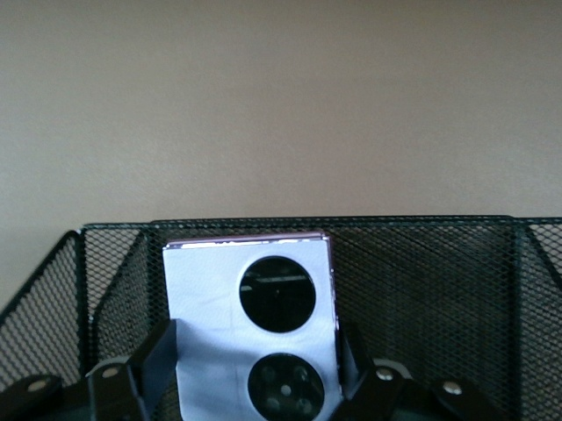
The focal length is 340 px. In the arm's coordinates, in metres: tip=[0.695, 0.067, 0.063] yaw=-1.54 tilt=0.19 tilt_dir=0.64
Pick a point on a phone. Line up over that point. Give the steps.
Phone: at (255, 289)
Where the gripper would land: (260, 335)
Gap right in the image ≈ 0.001 m
Gap up in the image ≈ 0.025 m
Image right, in the arm's axes = (cos(yaw), sin(yaw)) = (cos(-1.54), sin(-1.54)) = (0.031, -1.000)
Image up, in the arm's axes = (-sin(yaw), cos(yaw)) = (1.000, 0.031)
Move = gap right × image right + gap up × image up = 0.001 × (0.031, -1.000) + 0.025 × (1.000, 0.031) = (0.025, 0.000) m
Goal = tip + move = (0.695, 0.067) + (0.025, 0.000) = (0.720, 0.067) m
Distance to move = √(0.025² + 0.000²) = 0.025 m
Lined up to begin with (within 0.02 m)? 0.025 ≥ 0.02, so no
